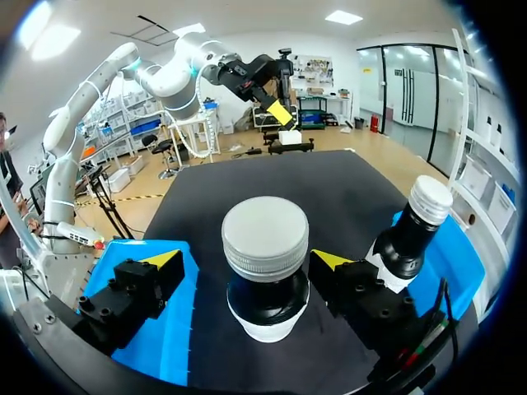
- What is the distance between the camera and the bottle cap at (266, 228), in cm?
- ~7.3 centimeters
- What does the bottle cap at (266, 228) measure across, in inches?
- ~1.4 inches
